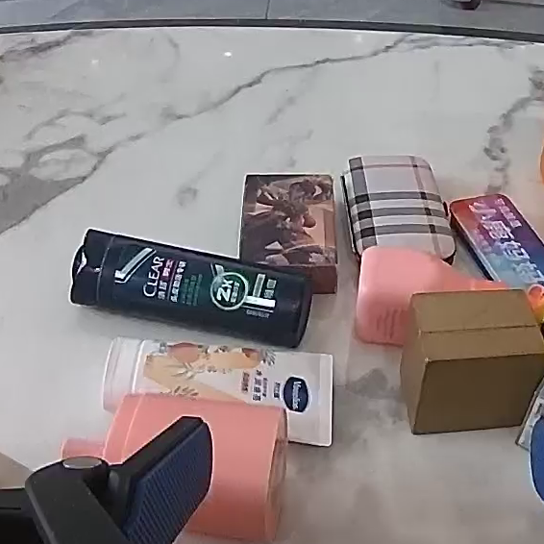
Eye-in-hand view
- Sorting by position in the frame with the lowest in the image listed first, which of the dark shampoo bottle at [190, 287] or the white tube comes first? Format: JSON
- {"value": "the white tube"}
- Panning which way, left or right, would be sensible if you want the dark shampoo bottle at [190, 287] centred in the shot? Format: JSON
- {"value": "left"}
